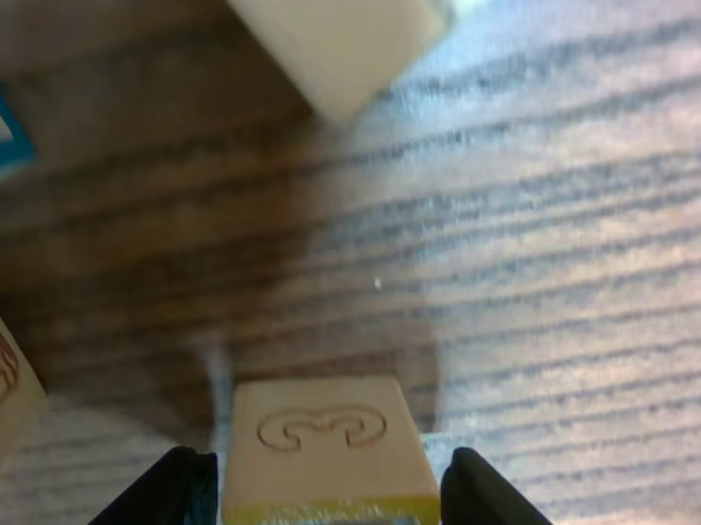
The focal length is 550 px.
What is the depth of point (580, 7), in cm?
7.9
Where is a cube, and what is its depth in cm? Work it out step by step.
Location: (330, 500)
Endpoints: (225, 482), (436, 482)
Size in pixels = 436 - 225 = 211 px
Real size ≈ 3.0 cm
Depth = focal length × real size / size in pixels = 550 × 3.0 / 211 = 7.8 cm
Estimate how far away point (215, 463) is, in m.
0.100
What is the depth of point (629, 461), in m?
0.110
